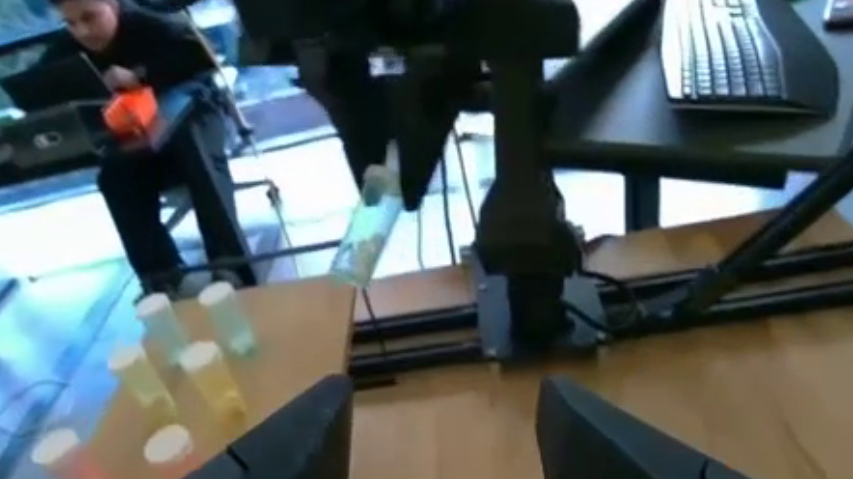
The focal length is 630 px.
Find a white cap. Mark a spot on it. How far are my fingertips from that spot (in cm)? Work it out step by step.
Where the fingertips would meet: at (448, 408), depth ~ 11.0 cm
White cap: at (168, 445), depth ~ 36.6 cm
Forward = object depth - fingertip depth = 36.6 - 11.0 = 25.6 cm
Right of the fingertips ~ -14.0 cm
Down from the fingertips ~ 6.7 cm
Straight-line distance = sqrt(forward**2 + right**2 + down**2) = sqrt(25.6**2 + (-14.0)**2 + 6.7**2) = 29.9 cm
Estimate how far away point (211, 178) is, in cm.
215.5
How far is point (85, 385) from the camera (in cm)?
213.8
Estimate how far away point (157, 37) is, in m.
2.058
